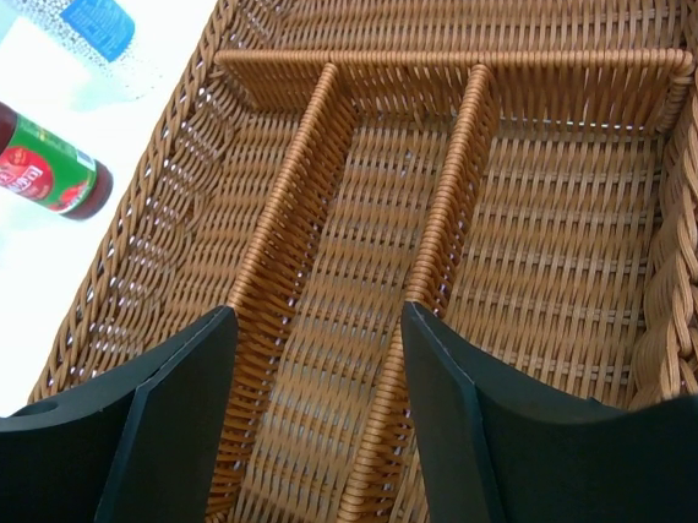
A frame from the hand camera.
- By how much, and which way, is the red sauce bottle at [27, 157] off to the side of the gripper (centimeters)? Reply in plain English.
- The sideways correction needed to align the end effector with the red sauce bottle at [27, 157] is 20.8cm left.
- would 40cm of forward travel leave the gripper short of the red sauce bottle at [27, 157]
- no
